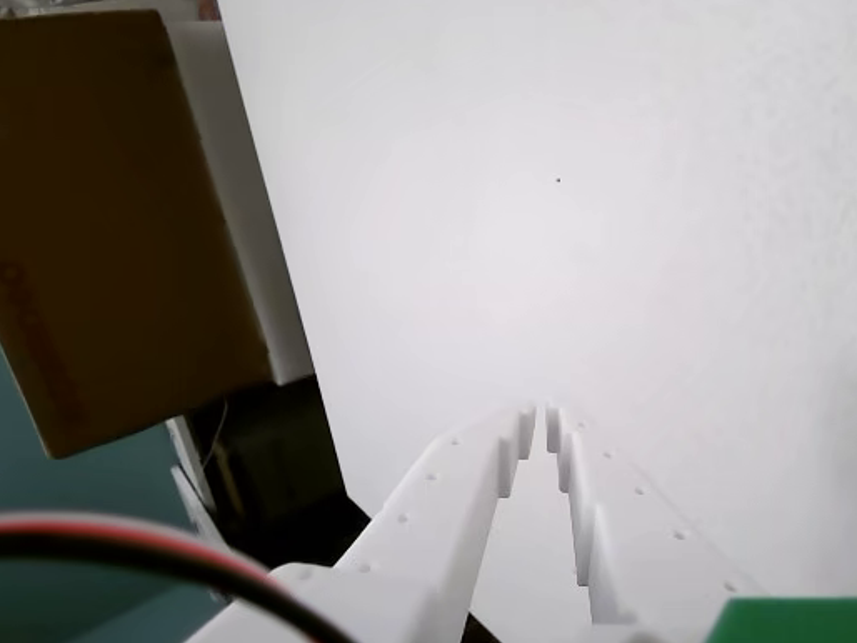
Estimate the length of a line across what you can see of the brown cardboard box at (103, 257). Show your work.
True size ~ 44.9 cm
Opposite edges: (28, 20), (155, 422)
Apparent size = sqrt((155 - 28)**2 + (422 - 20)**2) = 422 px
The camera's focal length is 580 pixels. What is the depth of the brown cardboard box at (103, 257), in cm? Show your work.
Distance = focal length * true size / apparent size = 580 * 44.9 / 422 = 61.7 cm
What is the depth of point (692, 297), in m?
0.168
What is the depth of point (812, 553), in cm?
16.6
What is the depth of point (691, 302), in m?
0.169
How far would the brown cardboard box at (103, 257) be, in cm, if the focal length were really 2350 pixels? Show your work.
Distance = focal length * true size / apparent size = 2350 * 44.9 / 422 = 250.0 cm
